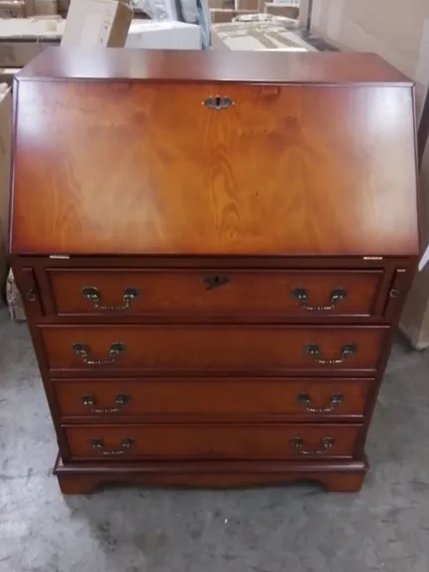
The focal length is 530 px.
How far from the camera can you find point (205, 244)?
101 centimetres

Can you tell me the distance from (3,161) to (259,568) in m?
1.79

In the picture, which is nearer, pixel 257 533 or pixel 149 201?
pixel 149 201

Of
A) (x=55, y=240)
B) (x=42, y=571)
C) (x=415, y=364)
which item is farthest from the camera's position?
(x=415, y=364)

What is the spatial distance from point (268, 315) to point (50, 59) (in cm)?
74

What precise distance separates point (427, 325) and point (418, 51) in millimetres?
914

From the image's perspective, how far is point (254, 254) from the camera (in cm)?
102

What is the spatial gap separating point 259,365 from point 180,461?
39 centimetres

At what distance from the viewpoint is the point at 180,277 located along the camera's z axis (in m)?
1.06

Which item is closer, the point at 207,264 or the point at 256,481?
the point at 207,264

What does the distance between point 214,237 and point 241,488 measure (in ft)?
2.71

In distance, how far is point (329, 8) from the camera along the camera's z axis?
7.03ft

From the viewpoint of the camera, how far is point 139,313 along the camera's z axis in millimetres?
1120

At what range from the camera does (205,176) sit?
103 cm

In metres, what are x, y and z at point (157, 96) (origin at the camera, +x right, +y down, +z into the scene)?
(-0.11, -0.38, 1.05)

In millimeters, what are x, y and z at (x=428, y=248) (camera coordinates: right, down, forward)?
(624, -110, 1538)

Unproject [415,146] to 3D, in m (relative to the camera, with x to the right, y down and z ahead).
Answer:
(0.40, -0.28, 1.06)

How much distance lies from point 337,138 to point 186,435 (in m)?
0.81

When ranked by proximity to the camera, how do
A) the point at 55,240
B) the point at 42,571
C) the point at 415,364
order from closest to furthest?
the point at 55,240
the point at 42,571
the point at 415,364

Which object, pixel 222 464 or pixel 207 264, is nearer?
pixel 207 264

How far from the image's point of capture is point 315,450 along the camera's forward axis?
55.2 inches

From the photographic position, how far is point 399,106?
41.9 inches

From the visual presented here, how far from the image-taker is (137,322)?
1137 millimetres
